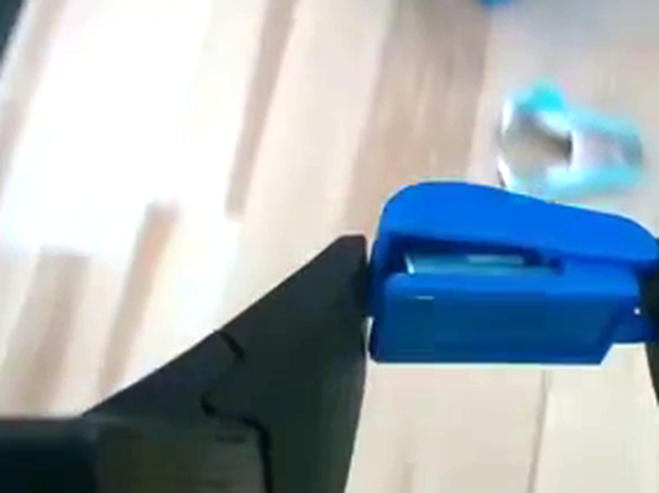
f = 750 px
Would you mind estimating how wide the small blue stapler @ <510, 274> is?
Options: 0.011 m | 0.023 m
0.023 m
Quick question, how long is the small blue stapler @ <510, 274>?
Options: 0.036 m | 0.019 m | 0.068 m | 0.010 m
0.036 m
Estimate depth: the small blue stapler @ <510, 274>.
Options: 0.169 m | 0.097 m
0.097 m
